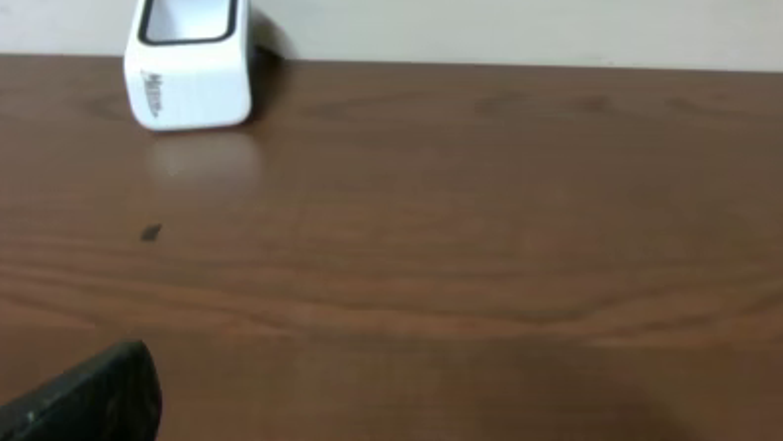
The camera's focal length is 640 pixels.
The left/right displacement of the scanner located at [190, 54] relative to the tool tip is 20.1 cm to the left.
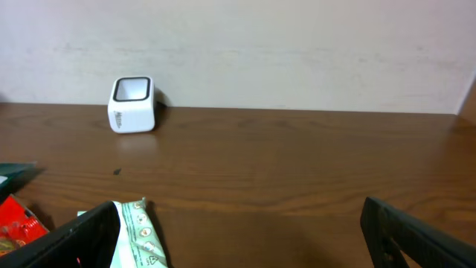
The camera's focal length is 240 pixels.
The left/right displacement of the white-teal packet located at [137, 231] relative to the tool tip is 10.7 cm to the left.
